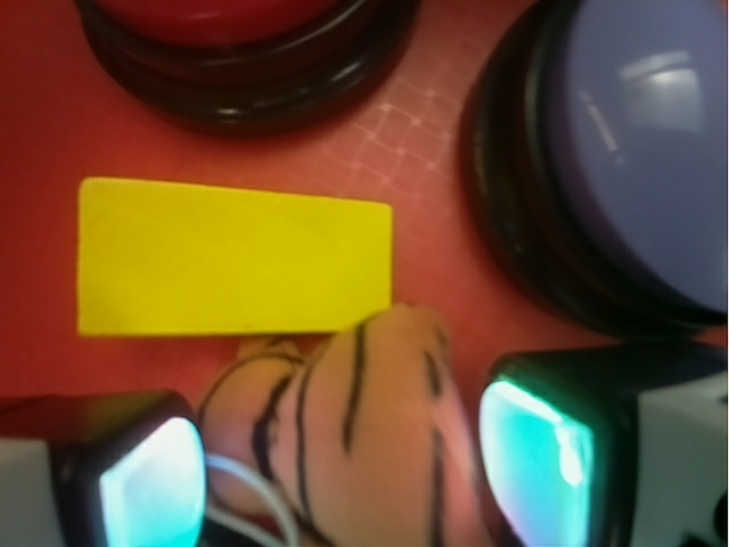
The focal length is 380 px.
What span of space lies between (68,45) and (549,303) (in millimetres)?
141

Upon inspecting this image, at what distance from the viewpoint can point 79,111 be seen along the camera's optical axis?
0.307 feet

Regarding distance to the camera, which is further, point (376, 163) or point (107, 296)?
point (376, 163)

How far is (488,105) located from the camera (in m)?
0.079

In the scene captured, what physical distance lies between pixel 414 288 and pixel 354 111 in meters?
0.046

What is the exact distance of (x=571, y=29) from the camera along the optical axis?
0.061 metres

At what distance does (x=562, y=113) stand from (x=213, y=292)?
0.233ft

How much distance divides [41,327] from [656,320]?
0.474ft

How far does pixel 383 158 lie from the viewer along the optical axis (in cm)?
9.2

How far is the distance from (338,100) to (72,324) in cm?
8.8

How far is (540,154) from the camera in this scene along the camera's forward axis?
0.220 ft

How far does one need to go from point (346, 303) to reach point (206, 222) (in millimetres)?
33

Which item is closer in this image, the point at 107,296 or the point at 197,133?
the point at 107,296

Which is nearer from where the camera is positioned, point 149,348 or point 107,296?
point 107,296

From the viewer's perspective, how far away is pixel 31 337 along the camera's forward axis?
93mm

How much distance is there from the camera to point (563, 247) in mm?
71

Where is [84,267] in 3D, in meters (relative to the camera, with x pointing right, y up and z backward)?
(-0.048, 0.002, -0.066)

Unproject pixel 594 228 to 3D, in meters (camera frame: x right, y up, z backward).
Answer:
(0.043, 0.009, -0.063)

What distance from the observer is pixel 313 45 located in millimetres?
75

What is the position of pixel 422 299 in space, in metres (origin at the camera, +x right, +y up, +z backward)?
(0.019, -0.005, -0.092)

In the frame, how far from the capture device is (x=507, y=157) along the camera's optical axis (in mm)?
76
